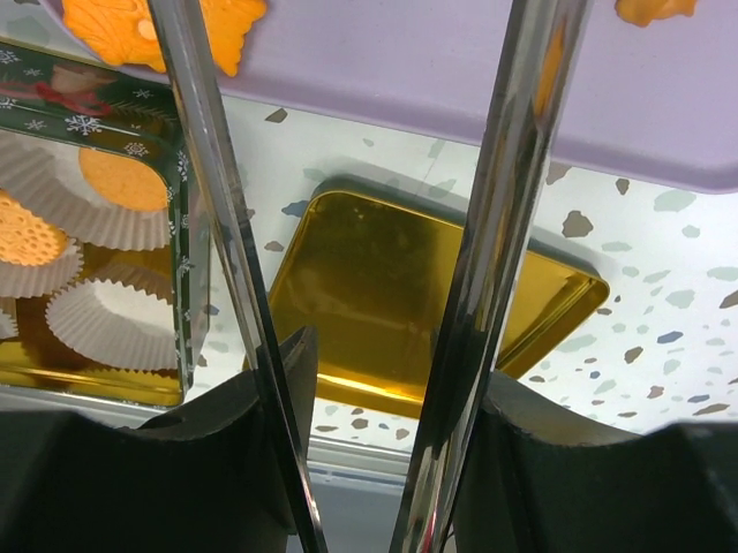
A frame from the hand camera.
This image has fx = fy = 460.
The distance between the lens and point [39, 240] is 215 millimetres.
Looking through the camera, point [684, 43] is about 168 millimetres away.
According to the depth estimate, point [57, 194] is 197 millimetres from the camera.
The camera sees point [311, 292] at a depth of 268 millimetres.
